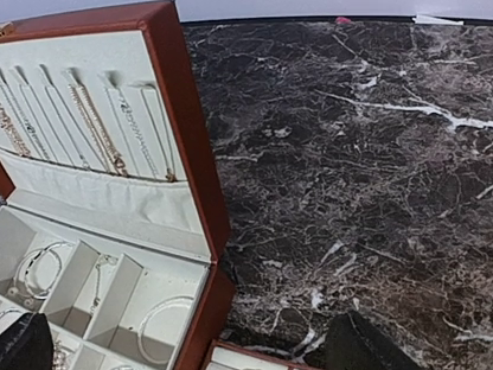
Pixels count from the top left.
In a mirror-image copy of this photo, is the lid near (87, 131) to the left or right of the jewelry near (179, 301)?
[A] left
[B] right
B
If I drag the lid near (87, 131) straight away from the jewelry near (179, 301), which way does it move in the image, left or right?
[A] left
[B] right
A
